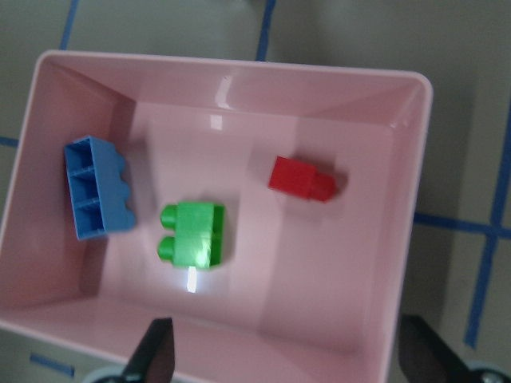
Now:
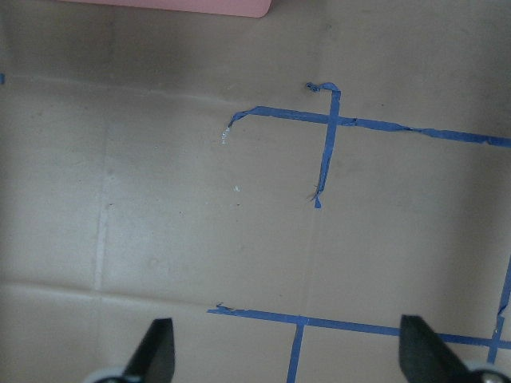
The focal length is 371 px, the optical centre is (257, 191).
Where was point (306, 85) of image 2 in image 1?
out of view
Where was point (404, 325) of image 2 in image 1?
on the gripper
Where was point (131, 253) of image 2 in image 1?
out of view
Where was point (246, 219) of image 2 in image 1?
out of view
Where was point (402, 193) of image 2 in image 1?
out of view
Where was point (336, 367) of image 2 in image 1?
out of view
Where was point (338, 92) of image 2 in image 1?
out of view
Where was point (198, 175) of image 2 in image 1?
out of view
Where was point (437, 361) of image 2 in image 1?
on the gripper
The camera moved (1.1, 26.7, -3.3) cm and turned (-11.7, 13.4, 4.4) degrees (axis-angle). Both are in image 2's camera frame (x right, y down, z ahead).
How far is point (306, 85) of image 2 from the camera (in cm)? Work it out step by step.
Match in image 1: out of view, so can't triangulate
Depth ≈ 41.5 cm
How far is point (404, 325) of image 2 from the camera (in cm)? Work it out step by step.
Match in image 1: it moves with the camera, so can't triangulate
Depth ≈ 14.0 cm
